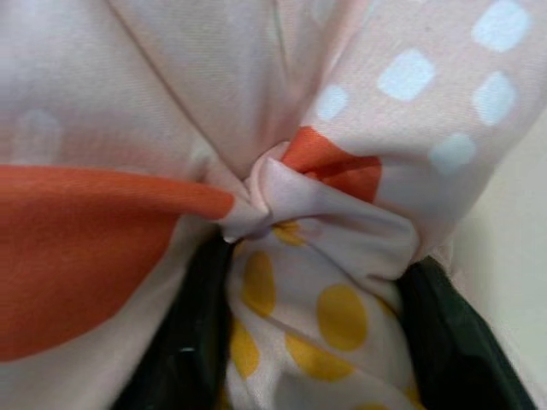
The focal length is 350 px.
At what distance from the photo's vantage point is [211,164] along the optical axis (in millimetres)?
80

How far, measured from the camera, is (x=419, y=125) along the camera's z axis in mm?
65

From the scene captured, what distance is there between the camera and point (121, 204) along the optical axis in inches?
2.38

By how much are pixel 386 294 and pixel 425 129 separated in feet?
0.132

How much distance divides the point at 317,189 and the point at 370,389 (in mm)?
41

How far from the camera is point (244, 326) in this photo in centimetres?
8.1

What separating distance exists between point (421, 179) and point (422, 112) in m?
0.013

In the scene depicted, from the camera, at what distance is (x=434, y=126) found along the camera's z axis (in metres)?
0.064

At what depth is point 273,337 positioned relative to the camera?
0.246 ft

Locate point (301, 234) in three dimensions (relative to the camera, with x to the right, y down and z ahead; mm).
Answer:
(6, 7, 76)

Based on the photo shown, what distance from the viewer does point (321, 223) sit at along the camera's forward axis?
7.4 centimetres

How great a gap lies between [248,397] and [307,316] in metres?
0.023

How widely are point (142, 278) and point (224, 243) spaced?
0.79 inches

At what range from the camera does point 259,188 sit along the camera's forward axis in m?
0.079

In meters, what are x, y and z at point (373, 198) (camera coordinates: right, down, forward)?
(0.020, -0.001, 0.068)

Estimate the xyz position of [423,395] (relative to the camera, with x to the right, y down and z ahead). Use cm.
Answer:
(2.9, 3.8, 6.8)

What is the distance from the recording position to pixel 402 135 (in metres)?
0.067
